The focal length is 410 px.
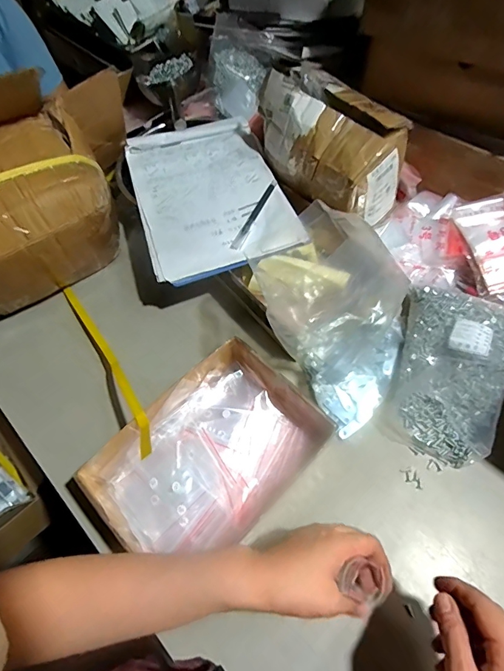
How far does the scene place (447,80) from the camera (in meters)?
0.585

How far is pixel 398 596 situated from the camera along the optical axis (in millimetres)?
451

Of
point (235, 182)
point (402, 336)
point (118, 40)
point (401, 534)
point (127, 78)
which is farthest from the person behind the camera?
point (118, 40)

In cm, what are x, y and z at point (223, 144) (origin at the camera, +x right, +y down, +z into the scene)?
(-4.8, -31.8, 68.8)

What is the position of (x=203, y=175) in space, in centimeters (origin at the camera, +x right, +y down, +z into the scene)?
(-7.8, -25.6, 66.3)

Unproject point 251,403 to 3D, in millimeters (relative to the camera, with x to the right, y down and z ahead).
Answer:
(-1, 87, 534)

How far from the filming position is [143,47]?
1.023 metres

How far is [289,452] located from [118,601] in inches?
9.32

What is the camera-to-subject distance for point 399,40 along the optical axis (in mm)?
578

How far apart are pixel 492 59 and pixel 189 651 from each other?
30.82 inches

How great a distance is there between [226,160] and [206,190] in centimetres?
7.1

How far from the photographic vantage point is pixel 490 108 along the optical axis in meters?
0.588

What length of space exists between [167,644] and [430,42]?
794mm

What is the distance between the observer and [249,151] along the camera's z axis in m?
0.681

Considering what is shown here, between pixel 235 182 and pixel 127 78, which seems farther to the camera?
pixel 127 78

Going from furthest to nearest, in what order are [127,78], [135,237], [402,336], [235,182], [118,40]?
[118,40] > [127,78] > [135,237] > [235,182] > [402,336]

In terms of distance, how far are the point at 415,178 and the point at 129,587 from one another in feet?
2.181

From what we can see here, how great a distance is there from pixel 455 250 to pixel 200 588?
1.845ft

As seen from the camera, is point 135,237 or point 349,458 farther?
point 135,237

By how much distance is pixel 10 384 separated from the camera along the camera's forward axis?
58.9 centimetres

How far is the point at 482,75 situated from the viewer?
0.555m

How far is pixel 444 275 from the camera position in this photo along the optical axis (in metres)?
0.637

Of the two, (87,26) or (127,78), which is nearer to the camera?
(127,78)
